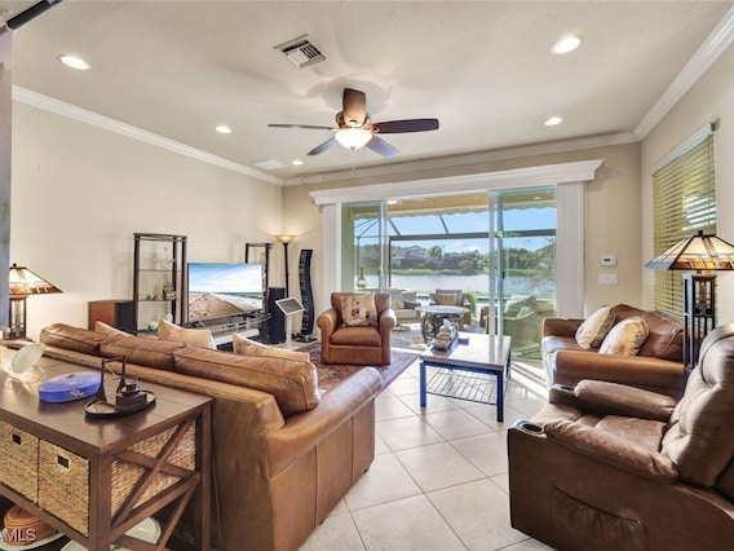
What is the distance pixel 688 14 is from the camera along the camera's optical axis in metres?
2.22

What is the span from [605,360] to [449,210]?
5.37 meters

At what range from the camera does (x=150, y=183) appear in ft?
13.9

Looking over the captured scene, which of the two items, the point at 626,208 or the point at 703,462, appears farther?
the point at 626,208

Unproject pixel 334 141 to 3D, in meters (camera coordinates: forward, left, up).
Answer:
(3.30, 0.31, 1.25)

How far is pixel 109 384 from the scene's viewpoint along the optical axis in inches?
60.8

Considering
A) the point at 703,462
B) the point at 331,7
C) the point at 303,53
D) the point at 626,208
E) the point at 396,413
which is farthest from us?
the point at 626,208

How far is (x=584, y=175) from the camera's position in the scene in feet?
14.2

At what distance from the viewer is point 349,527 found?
5.71ft

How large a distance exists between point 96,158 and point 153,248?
1109 mm

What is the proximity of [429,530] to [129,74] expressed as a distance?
3821mm

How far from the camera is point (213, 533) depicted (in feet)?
5.04

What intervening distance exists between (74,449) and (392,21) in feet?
8.78

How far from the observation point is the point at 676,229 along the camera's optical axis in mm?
3364

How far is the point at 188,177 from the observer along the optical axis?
15.4ft

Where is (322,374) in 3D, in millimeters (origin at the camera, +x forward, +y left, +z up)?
(3954, 502, -1109)

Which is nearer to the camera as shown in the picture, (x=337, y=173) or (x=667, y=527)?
(x=667, y=527)

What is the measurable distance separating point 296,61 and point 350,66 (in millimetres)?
415

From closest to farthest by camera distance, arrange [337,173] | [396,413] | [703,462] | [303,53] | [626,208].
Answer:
[703,462], [303,53], [396,413], [626,208], [337,173]

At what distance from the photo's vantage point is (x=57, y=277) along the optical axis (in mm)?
3389

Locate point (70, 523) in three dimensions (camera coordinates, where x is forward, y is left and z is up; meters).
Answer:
(1.11, 0.95, -0.79)

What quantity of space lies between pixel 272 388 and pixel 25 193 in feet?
11.1

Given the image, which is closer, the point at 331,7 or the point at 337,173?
the point at 331,7
